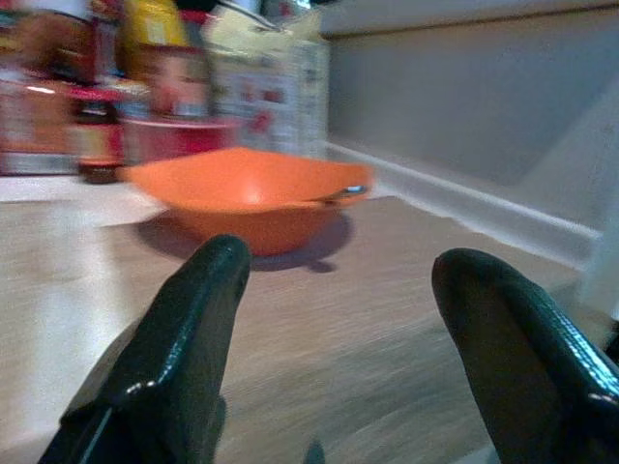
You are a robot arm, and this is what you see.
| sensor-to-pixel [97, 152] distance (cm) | 45.3 |
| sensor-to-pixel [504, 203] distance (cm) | 38.8 |
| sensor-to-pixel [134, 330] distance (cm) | 6.5 |
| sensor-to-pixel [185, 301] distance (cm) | 7.0 |
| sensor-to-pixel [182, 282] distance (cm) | 7.6 |
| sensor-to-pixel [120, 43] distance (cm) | 48.9 |
